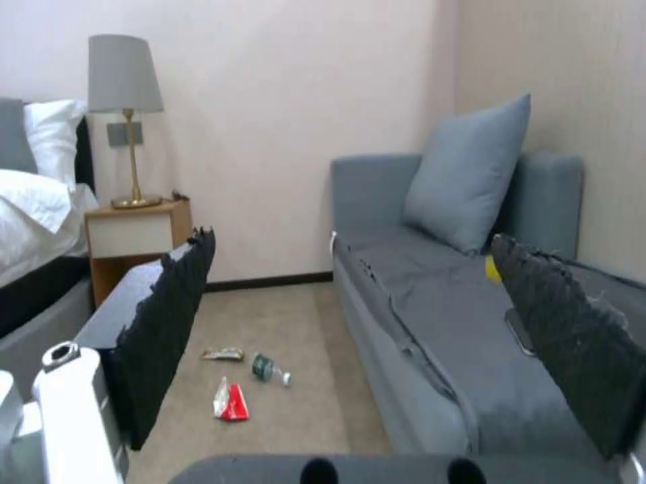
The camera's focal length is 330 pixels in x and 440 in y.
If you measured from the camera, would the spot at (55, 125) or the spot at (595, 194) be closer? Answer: The spot at (595, 194)
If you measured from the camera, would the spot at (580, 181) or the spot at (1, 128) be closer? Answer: The spot at (580, 181)
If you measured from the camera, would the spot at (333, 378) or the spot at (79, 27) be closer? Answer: The spot at (333, 378)
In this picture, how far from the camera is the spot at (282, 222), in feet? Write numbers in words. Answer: Seven feet
